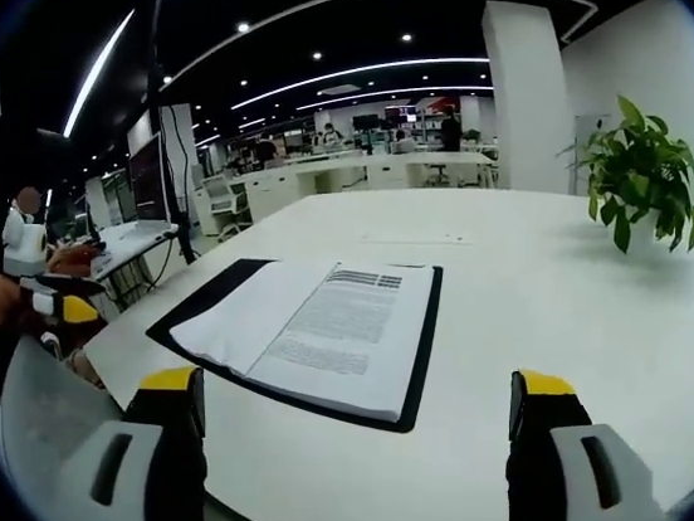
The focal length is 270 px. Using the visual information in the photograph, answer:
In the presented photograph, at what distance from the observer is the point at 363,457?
7.28 inches

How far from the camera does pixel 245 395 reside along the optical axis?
263 millimetres

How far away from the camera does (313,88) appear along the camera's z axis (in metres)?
5.38

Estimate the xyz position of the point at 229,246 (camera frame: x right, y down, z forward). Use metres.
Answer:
(-0.366, -0.045, 0.771)

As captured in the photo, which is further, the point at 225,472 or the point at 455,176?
the point at 455,176

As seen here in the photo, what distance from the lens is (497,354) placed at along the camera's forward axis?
10.25 inches

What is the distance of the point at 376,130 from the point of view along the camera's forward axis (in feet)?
18.16

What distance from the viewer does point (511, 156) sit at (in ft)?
7.01

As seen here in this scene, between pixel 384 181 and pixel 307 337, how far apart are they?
7.526 ft

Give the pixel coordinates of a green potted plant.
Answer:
(644, 179)

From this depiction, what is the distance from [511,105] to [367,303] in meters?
2.69

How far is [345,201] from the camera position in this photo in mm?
1047

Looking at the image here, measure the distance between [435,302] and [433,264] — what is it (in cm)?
12.0

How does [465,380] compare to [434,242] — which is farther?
[434,242]

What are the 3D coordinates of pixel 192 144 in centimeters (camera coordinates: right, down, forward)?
(-298.1, -223.5, 414.5)

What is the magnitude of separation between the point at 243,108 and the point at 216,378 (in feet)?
21.36

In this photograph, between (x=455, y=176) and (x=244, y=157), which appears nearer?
(x=455, y=176)

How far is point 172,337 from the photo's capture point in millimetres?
373
